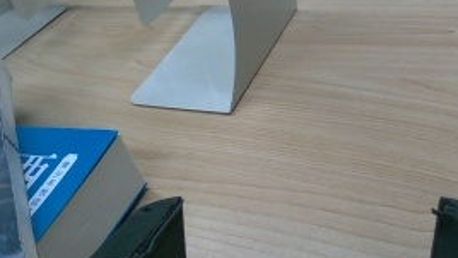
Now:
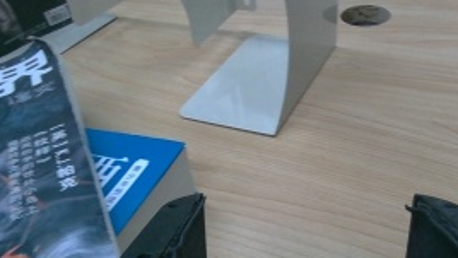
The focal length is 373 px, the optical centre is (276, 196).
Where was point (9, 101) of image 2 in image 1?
out of view
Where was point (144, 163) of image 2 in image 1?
[73, 157]
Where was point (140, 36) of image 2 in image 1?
[94, 24]
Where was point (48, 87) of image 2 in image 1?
out of view
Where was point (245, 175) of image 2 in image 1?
[199, 159]
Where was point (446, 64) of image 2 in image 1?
[417, 14]
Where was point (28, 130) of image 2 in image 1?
out of view
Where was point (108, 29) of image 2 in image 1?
[60, 21]
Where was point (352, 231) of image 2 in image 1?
[313, 209]
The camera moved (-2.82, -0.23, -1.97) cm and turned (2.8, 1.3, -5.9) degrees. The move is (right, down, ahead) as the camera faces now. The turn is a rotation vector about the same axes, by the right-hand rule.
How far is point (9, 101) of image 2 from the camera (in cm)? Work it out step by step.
In image 1: out of view, so can't triangulate
Estimated depth ≈ 22.4 cm
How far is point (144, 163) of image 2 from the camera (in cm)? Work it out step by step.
In image 1: (73, 157)
Lens distortion: small
With the camera's turn undone = (73, 157) rotated by (-2.8, -1.3, 5.9) degrees = (67, 154)
Shift in x = 67 - 144 = -77 px
Pixels from centre = 67 - 276 = -209 px
Depth = (focal length · move right - pixels from centre · move ahead) / shift = (373 · (-2.82) - (-209) · (-1.97)) / (-77) = (-1051.86 - 411.73) / (-77) = -1463.59 / (-77) = 19.0 cm
